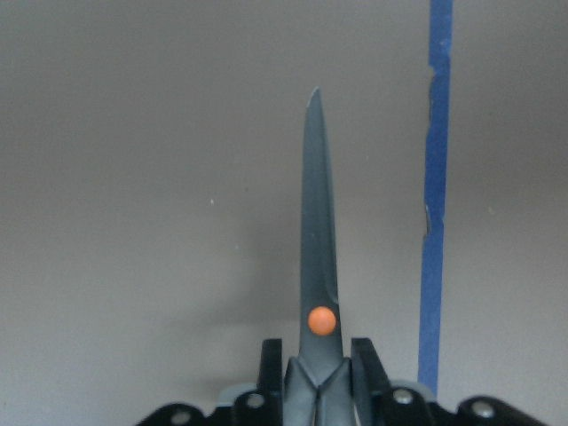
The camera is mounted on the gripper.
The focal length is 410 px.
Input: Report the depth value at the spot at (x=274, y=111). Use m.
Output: about 0.195 metres
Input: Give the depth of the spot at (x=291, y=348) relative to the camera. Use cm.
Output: about 20.9 centimetres
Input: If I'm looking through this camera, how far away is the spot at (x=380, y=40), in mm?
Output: about 188 millimetres
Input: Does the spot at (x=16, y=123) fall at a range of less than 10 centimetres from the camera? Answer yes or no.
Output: no
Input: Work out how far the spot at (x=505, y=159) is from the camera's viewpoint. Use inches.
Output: about 7.6 inches
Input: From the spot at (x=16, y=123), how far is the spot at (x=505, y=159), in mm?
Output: about 235 millimetres
